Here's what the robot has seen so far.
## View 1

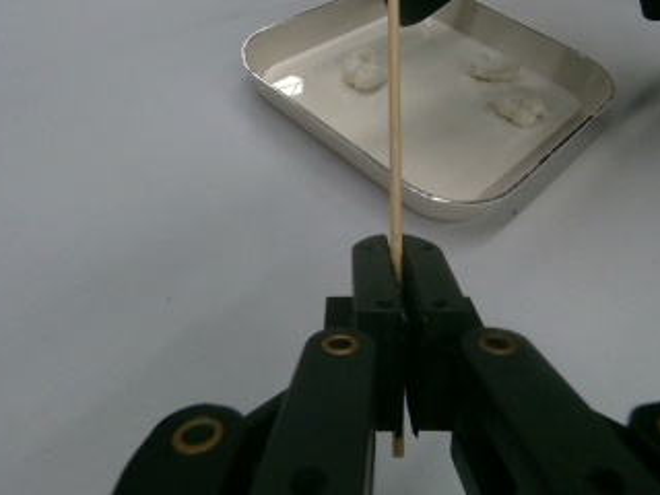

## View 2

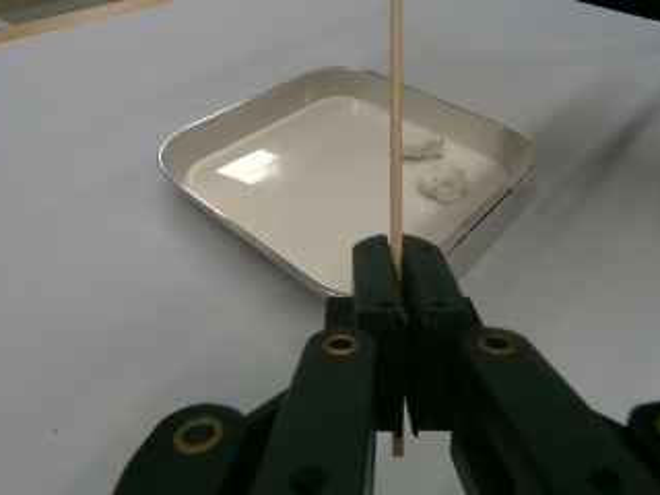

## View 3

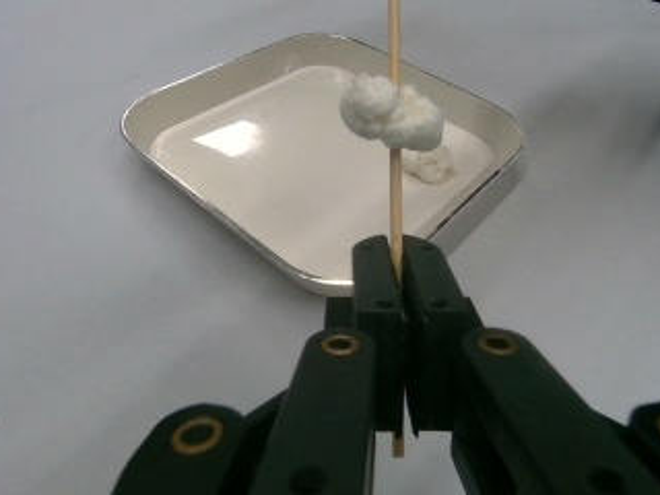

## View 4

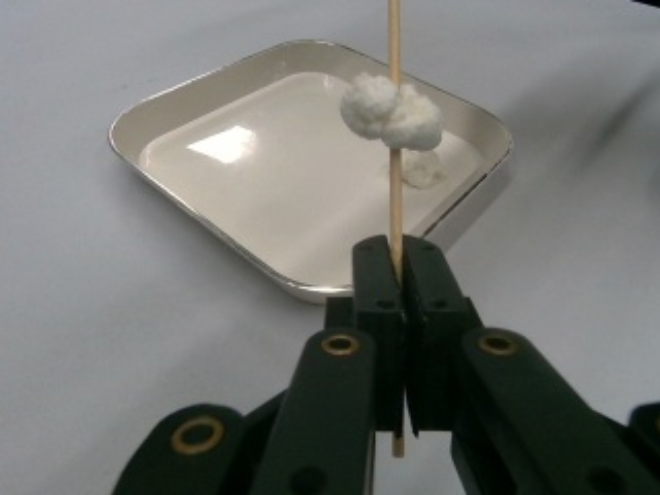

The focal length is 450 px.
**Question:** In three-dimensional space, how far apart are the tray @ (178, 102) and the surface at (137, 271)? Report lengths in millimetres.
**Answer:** Approx. 100 mm.

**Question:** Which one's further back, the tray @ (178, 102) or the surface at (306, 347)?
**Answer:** The tray @ (178, 102).

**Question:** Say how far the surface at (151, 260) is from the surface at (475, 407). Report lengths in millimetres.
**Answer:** Approx. 147 mm.

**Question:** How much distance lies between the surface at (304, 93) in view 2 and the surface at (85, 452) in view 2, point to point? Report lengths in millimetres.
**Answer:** Approx. 222 mm.

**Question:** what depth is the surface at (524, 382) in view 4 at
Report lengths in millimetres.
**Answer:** Approx. 60 mm.

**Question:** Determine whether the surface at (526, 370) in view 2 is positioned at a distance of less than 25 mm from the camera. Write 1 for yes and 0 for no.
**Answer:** 0

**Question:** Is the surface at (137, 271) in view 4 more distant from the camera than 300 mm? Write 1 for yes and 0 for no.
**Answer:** 0

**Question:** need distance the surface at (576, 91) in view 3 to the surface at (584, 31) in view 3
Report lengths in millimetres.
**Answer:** Approx. 105 mm.

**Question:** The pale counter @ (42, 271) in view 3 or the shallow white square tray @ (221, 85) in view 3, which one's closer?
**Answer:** The pale counter.

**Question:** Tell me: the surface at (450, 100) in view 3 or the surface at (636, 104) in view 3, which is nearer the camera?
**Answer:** The surface at (450, 100) in view 3.

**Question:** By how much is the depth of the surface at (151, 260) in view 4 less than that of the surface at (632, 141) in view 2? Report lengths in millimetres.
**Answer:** 90 mm.

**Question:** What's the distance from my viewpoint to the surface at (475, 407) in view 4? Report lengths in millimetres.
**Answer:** Approx. 64 mm.

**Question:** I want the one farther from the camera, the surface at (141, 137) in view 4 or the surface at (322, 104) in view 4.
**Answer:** The surface at (322, 104) in view 4.

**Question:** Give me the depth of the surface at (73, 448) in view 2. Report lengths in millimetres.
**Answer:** Approx. 141 mm.

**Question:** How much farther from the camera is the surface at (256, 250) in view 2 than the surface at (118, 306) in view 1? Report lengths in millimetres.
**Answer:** 39 mm.

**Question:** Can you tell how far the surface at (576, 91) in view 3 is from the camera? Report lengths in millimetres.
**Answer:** Approx. 285 mm.

